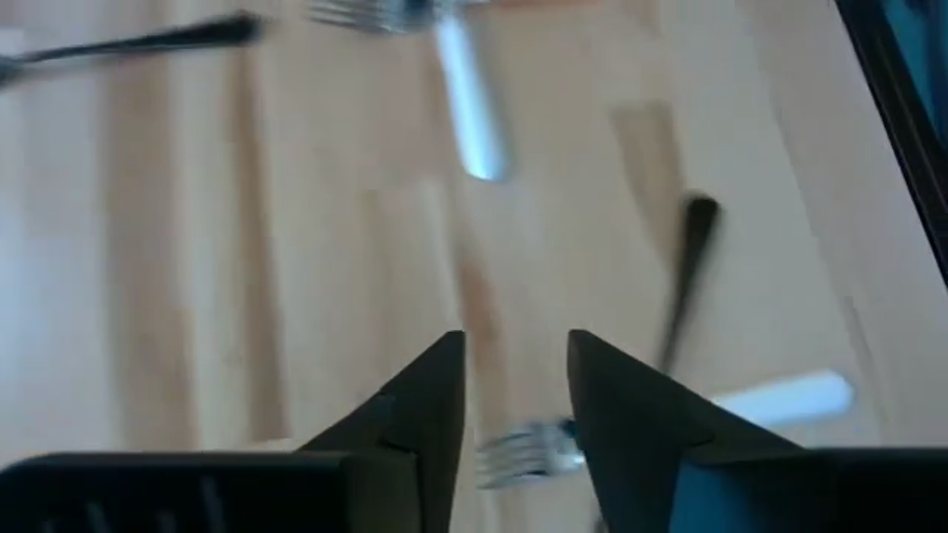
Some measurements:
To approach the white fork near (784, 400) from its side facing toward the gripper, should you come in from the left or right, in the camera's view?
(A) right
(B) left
(B) left
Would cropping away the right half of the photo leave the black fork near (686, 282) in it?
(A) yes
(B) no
(B) no
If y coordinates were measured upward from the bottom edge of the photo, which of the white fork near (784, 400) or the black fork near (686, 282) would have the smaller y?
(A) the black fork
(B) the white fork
(B) the white fork
